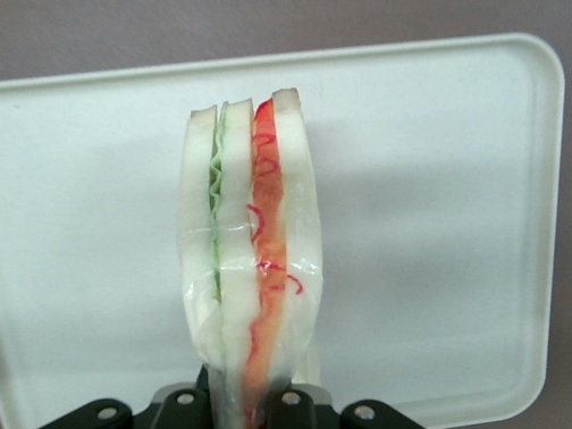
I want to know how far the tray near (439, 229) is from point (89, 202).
approx. 8.9 inches

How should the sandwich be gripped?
Grip it gently so the soft bread and filling aren't squashed.

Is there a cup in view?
No, there is no cup in view.

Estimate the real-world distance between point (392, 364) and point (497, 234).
approx. 4.6 inches

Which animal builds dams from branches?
The beaver

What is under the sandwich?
A white tray

